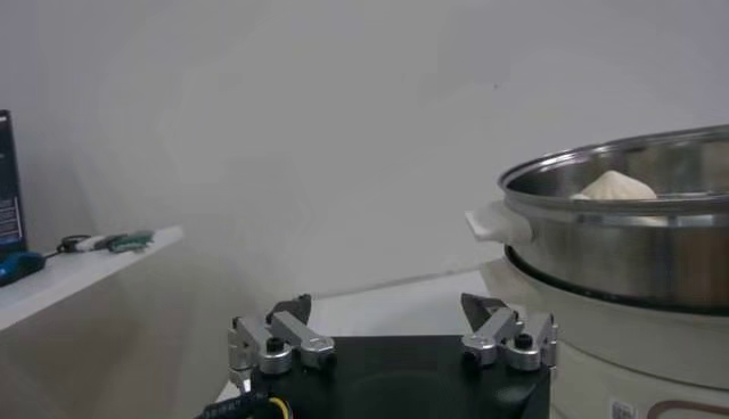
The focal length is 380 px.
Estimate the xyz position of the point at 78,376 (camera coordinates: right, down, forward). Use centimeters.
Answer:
(-63.5, 35.7, 81.1)

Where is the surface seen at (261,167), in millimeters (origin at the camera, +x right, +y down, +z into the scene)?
(-197, -83, 690)

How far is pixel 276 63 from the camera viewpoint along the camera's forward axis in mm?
647

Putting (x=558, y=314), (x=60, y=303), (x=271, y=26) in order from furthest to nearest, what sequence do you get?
(x=60, y=303) > (x=271, y=26) > (x=558, y=314)

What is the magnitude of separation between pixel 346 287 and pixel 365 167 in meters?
0.238

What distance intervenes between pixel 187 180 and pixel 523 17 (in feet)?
2.157

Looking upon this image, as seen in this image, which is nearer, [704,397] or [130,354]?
[704,397]

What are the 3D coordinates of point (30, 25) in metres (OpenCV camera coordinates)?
(-0.592, -0.328, 0.651)

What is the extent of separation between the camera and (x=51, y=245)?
2.428ft

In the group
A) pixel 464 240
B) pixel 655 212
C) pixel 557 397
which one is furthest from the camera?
pixel 464 240

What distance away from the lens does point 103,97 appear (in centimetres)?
67.2

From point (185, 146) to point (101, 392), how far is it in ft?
1.936

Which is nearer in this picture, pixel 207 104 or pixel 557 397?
pixel 557 397

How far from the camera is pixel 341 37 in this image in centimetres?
63.3

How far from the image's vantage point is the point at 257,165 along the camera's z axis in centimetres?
69.0

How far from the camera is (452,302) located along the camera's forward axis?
0.612 m

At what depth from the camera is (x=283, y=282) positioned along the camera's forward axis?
742mm

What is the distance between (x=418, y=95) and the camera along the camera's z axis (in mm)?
649

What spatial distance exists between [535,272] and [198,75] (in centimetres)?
63.0

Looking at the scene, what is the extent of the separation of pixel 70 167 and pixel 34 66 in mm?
183

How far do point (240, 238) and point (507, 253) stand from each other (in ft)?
1.716

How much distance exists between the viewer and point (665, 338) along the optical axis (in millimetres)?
241

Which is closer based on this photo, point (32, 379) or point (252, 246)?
point (252, 246)
